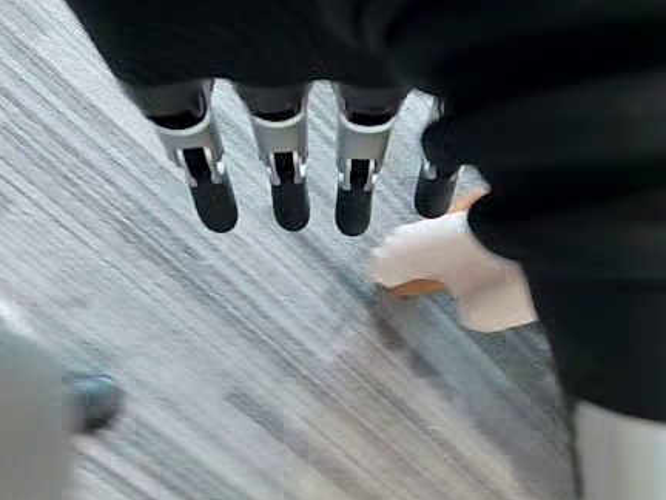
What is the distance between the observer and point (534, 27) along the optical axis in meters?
0.055

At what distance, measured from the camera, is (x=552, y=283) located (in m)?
0.069

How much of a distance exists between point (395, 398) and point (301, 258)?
8.06 inches

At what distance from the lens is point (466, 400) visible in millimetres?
574

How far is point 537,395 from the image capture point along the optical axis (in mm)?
609

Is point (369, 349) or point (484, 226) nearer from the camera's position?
point (484, 226)

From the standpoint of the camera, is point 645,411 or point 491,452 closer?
point 645,411

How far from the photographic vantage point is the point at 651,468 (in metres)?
0.071

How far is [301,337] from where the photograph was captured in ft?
1.736

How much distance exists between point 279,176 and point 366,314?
40.3 centimetres

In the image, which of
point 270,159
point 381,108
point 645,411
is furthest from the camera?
point 270,159

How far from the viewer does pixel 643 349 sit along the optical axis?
65mm

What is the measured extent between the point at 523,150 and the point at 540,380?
63.6 centimetres

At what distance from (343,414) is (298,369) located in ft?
0.249

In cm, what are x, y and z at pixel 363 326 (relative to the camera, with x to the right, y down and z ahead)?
(3.6, 9.3, 55.2)

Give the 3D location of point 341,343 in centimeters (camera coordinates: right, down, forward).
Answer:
(1.0, 11.2, 54.1)

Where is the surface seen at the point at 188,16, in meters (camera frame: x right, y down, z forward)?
(-0.022, -0.036, 0.075)

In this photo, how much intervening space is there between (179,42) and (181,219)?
0.453 meters

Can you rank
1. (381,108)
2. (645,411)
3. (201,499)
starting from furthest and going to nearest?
(201,499), (381,108), (645,411)

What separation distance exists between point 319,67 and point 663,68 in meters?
0.053

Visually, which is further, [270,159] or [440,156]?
[270,159]

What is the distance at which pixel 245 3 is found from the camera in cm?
7.3

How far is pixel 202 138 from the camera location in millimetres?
133
